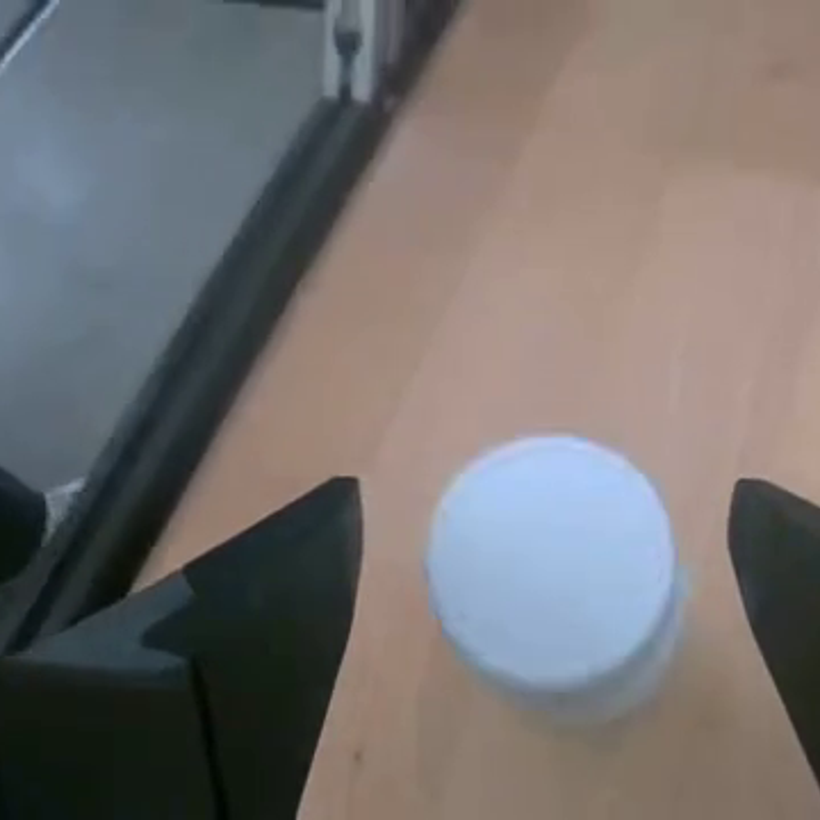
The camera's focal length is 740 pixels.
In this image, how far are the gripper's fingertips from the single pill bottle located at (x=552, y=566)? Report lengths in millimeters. Around 19 mm to the single pill bottle located at (x=552, y=566).
